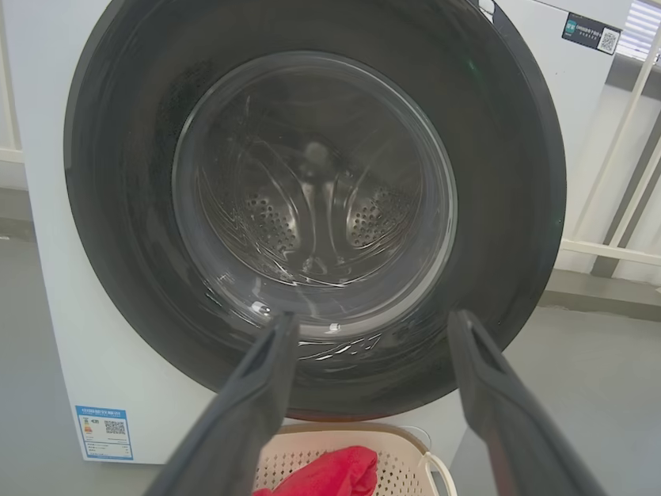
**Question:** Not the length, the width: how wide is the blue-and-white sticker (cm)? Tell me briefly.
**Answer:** Around 7.1 centimeters, I'd say.

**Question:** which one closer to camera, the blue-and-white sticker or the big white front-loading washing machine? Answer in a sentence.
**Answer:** The closer one is the big white front-loading washing machine.

